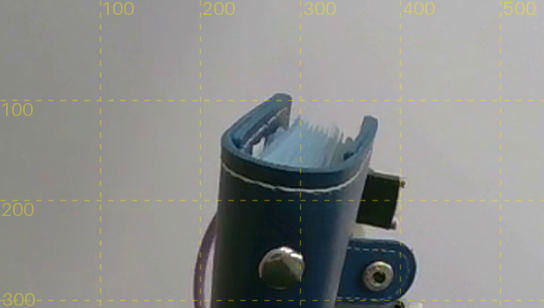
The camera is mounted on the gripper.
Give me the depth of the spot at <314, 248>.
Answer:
10.1 centimetres
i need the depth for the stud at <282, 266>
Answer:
10.0 centimetres
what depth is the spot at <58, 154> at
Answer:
74.8 centimetres
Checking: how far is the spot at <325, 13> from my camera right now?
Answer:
76.5 centimetres
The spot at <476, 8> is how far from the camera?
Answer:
76.9 centimetres
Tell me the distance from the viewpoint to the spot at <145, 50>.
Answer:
75.6 centimetres
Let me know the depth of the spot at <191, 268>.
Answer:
73.7 centimetres
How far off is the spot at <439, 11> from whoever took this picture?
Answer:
76.8 centimetres
